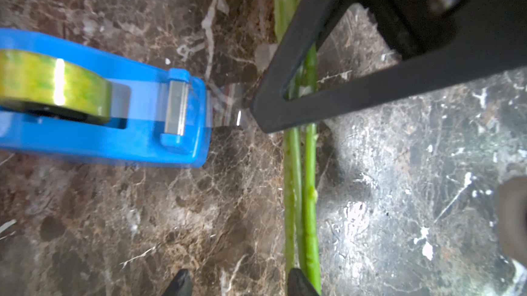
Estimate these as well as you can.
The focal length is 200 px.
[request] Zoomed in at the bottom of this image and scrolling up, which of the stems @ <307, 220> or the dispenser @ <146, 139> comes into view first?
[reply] the stems
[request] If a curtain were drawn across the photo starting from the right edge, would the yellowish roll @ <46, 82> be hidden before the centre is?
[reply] no
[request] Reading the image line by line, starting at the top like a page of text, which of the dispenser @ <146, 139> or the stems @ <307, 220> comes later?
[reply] the stems
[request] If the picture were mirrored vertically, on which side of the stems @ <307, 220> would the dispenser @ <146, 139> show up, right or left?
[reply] left
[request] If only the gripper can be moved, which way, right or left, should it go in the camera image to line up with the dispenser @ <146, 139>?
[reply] left
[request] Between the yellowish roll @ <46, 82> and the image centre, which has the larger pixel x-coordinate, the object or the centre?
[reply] the centre
